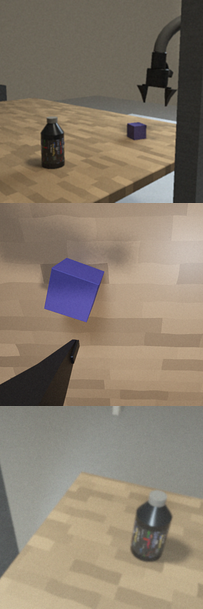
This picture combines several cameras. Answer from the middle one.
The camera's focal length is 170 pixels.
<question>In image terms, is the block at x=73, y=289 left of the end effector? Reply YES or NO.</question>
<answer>YES</answer>
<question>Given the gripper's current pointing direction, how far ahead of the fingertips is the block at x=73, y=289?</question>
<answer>8.6 centimetres</answer>
